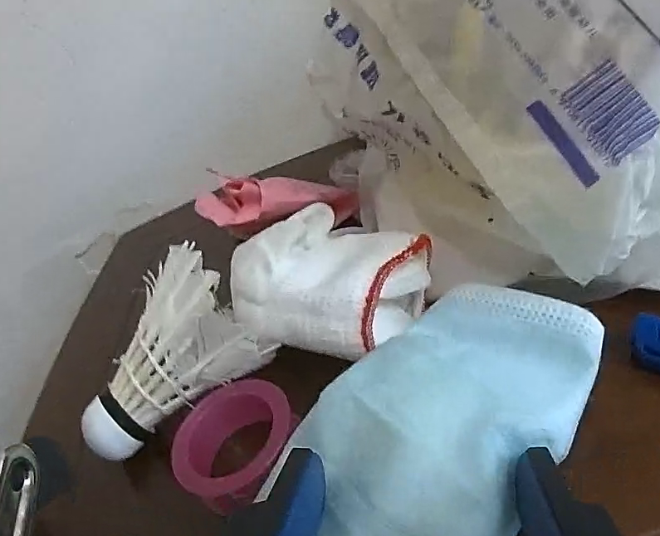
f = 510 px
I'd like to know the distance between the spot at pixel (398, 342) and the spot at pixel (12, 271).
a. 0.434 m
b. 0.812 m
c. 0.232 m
a.
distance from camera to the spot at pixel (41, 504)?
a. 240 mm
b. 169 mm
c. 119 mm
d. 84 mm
c.
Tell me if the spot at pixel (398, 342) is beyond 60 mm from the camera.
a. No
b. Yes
b.
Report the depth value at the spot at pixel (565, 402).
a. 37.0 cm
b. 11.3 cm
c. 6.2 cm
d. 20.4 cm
b.
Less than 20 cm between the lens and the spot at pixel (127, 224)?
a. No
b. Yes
a.
